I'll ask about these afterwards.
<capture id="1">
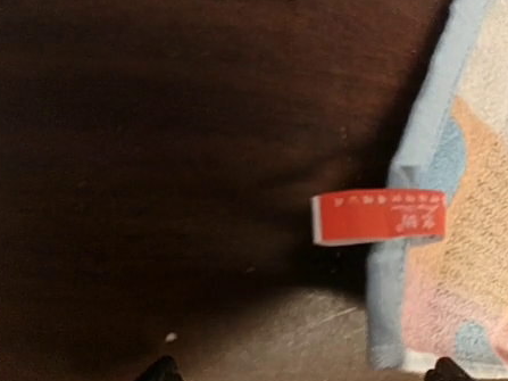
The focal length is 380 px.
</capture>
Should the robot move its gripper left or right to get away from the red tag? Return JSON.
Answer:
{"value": "left"}
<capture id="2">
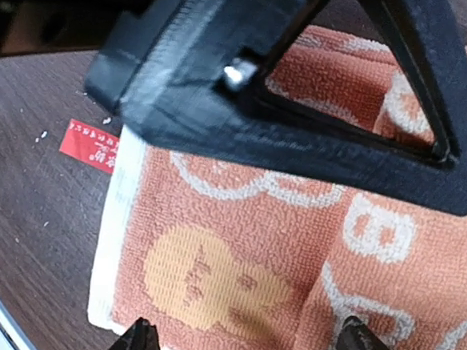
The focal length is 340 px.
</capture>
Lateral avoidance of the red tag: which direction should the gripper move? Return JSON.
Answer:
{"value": "right"}
